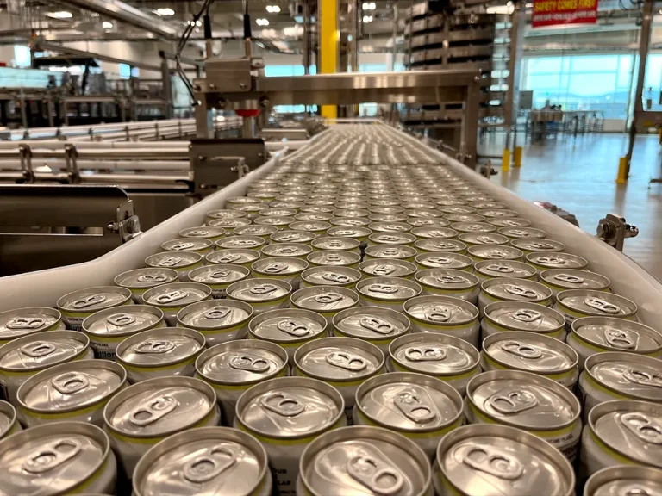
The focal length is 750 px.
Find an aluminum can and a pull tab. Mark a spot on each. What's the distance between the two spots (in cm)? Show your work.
Aluminum can: pixel (205, 465), depth ≈ 29.6 cm
Pull tab: pixel (493, 462), depth ≈ 29.7 cm
Offset in the image plane ≈ 11.3 cm
Depth offset = 29.7 - 29.6 = 0.1 cm
Straight-line distance = √(offset in the image plane² + depth offset²) = √(11.3² + 0.1²) = 11.3 cm
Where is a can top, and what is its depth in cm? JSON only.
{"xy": [522, 399], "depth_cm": 33.8}
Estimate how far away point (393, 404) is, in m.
0.333
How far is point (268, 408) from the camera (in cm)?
32.9
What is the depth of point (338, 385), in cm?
34.7
